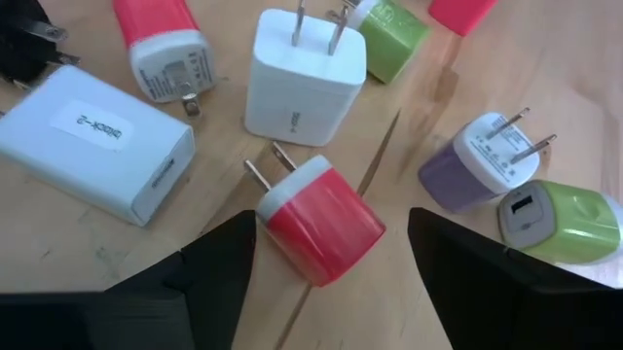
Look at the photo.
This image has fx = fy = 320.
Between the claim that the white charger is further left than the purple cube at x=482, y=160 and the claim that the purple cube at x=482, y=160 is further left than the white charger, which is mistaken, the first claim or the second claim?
the second claim
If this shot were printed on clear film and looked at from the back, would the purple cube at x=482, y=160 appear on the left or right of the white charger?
left
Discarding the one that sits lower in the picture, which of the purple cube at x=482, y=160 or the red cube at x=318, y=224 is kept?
the purple cube
